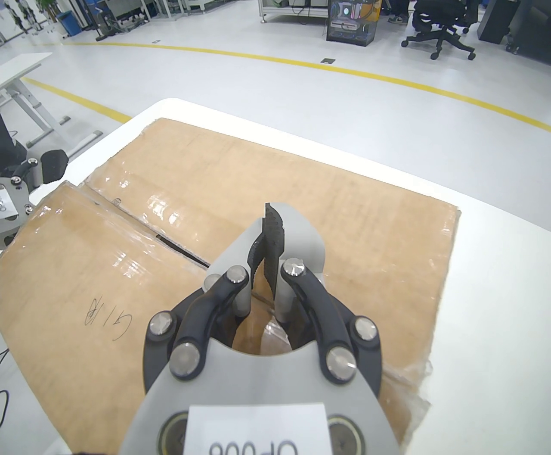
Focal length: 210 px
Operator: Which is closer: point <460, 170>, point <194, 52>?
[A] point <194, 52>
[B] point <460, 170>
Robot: B
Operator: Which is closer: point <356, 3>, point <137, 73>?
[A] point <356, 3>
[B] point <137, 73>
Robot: A
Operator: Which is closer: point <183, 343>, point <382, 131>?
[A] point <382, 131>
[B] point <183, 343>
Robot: B
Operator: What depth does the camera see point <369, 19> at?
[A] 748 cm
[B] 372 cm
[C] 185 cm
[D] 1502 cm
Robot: C
